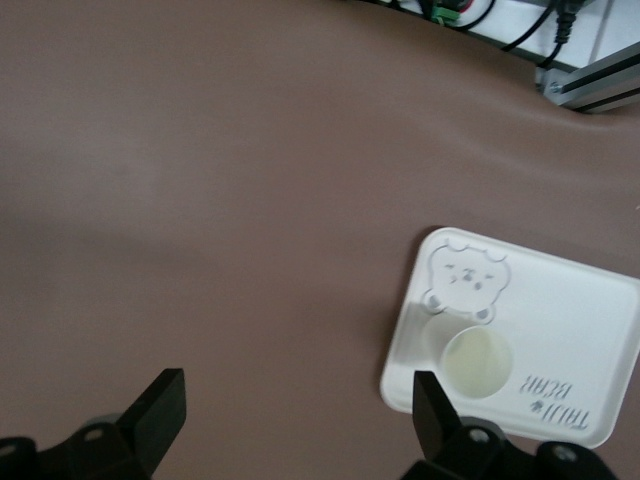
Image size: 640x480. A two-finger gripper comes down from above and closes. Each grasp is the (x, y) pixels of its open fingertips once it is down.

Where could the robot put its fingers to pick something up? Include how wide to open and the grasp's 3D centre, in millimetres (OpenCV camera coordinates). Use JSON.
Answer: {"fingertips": [[437, 387], [492, 319]], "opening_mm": 90, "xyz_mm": [146, 113, 399]}

